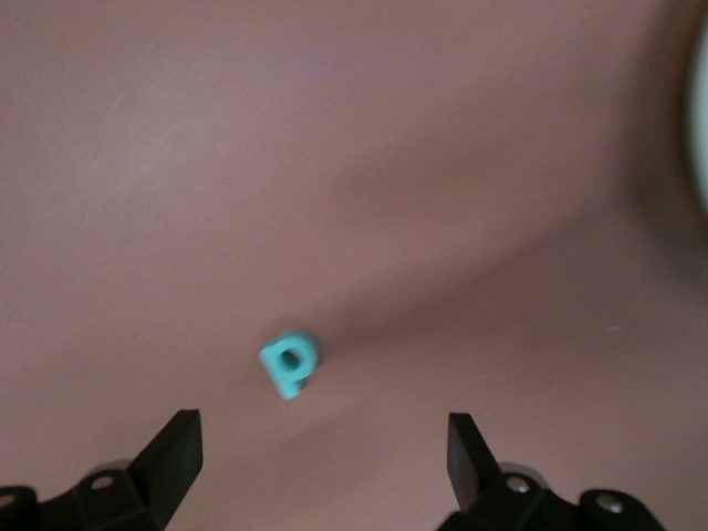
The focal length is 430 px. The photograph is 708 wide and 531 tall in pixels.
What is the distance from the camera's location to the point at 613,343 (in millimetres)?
216

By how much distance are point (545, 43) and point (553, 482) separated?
8.98 inches

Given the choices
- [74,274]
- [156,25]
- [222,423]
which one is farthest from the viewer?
[222,423]

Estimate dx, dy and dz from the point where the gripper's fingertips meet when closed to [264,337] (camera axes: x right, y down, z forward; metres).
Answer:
(-0.036, -0.023, 0.056)

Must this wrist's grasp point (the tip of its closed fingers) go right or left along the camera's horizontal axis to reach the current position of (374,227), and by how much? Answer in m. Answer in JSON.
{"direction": "right", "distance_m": 0.019}

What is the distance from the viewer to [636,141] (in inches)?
7.34

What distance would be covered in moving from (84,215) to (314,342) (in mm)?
127

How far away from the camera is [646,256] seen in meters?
0.202

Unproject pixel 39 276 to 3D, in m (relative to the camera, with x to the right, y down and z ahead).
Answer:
(-0.160, 0.004, 0.213)

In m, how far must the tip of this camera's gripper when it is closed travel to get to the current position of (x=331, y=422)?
0.074

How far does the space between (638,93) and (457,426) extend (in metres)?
0.160

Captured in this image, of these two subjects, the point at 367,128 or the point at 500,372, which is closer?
the point at 367,128

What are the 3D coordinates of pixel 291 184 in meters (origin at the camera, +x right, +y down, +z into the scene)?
(-0.030, -0.038, 0.197)

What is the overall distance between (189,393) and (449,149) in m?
0.183

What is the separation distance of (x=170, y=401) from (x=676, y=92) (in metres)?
0.284

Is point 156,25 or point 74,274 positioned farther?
point 74,274

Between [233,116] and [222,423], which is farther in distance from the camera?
[222,423]

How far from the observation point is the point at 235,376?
227 mm

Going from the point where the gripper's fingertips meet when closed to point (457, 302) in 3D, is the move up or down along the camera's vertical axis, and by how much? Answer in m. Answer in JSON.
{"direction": "up", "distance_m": 0.042}

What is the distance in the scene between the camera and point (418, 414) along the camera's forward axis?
0.756ft

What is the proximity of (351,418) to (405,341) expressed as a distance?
0.055 m

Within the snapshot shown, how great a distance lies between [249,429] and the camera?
236 mm

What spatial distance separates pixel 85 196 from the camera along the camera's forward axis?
0.660 ft

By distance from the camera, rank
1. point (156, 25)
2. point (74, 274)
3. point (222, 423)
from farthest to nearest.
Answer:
point (222, 423) → point (74, 274) → point (156, 25)

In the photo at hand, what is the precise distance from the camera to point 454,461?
0.137 m

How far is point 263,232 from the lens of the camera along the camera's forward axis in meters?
0.204

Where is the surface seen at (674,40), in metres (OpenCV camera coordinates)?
(0.131, -0.093, 0.175)
